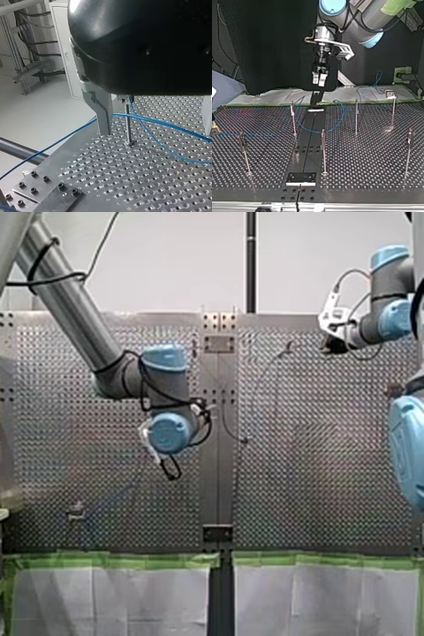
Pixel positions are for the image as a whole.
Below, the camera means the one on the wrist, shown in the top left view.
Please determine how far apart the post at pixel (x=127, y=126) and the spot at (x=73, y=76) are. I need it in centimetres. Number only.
154.2
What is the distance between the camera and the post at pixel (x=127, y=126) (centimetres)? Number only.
53.9
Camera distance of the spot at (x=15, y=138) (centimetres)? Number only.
185.1
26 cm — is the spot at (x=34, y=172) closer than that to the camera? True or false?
False
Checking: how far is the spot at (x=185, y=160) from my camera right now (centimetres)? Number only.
49.9
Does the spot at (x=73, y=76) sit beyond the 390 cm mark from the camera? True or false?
False
